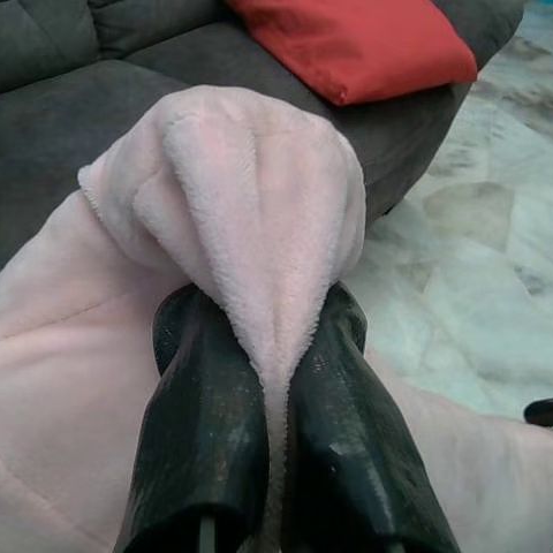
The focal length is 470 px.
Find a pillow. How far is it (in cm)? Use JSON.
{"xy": [357, 51], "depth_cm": 79.5}
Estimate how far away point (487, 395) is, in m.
0.965
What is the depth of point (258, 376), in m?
0.061
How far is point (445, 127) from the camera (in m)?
1.026
